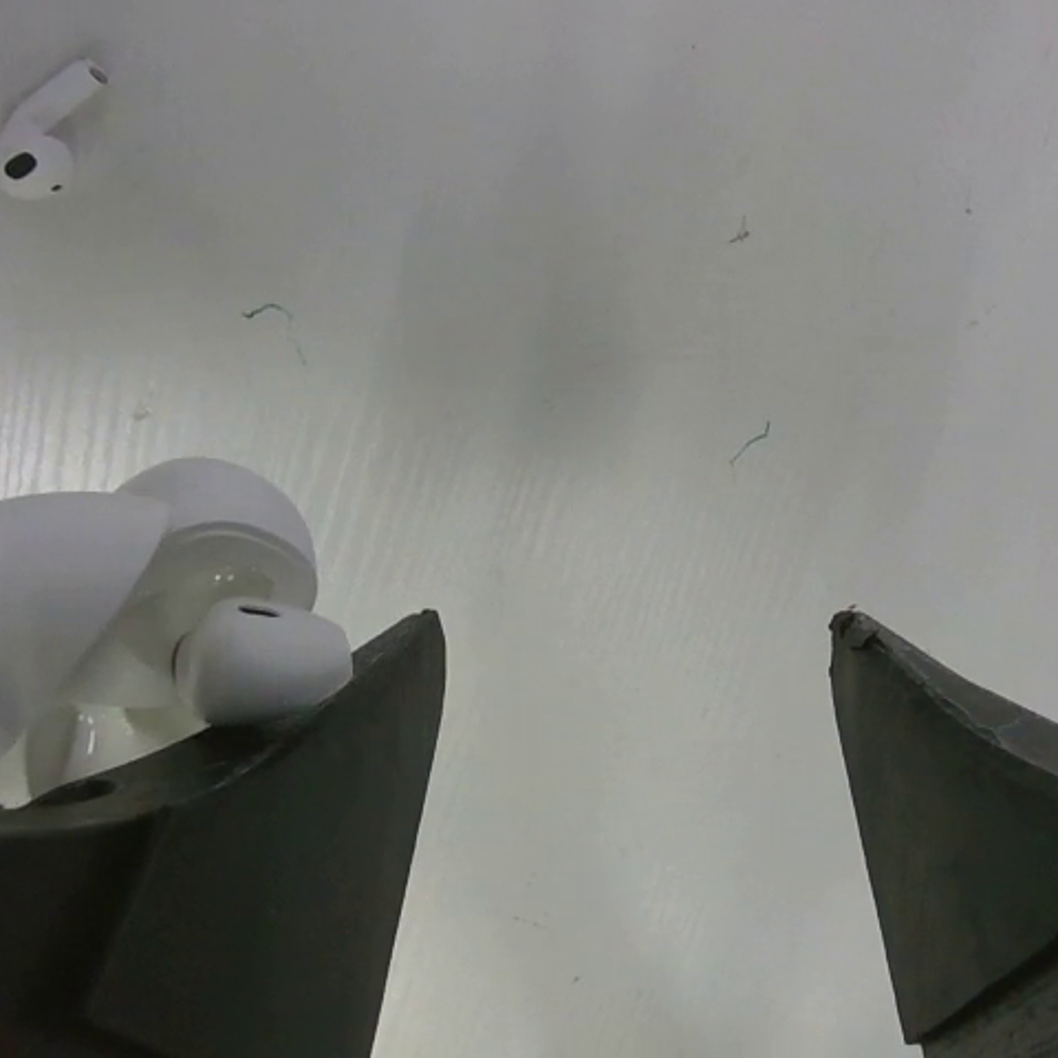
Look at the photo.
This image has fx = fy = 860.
Width of the small white earbud at (258, 660) please. The real-world width of the small white earbud at (258, 660) is close to 0.014 metres.
What's the end-to-end length of the small white earbud at (258, 660)? The true length of the small white earbud at (258, 660), not its pixel size, is 0.019 metres.
